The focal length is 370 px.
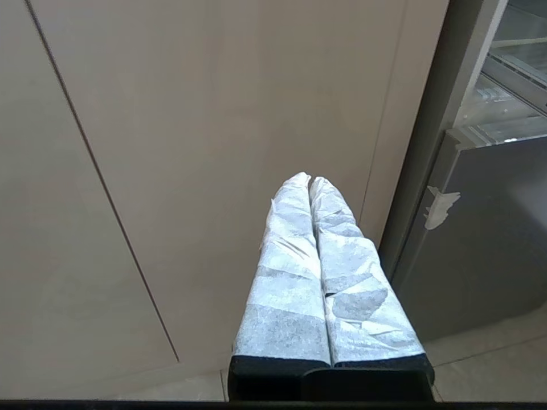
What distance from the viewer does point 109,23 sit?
418 mm

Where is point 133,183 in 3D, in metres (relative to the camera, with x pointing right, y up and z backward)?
(-0.215, 0.034, -0.572)

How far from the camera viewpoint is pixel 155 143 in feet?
1.76

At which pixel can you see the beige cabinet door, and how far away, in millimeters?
(167, 171), 575 millimeters

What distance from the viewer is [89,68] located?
1.459 feet

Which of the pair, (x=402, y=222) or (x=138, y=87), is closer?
(x=138, y=87)

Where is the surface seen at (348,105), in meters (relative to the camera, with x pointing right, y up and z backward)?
(0.114, 0.155, -0.579)

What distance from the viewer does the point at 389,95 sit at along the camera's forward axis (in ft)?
1.91

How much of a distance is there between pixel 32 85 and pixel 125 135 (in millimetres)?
118

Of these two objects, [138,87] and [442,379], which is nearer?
[138,87]

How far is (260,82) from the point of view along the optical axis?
515mm

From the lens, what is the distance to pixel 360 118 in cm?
60.0

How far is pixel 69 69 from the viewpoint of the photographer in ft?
1.44

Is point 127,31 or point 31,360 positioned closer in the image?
point 127,31

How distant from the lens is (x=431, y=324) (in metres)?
1.07

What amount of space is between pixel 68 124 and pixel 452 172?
0.58 meters

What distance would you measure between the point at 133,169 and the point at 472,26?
20.65 inches

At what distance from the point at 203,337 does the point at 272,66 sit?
2.319 feet
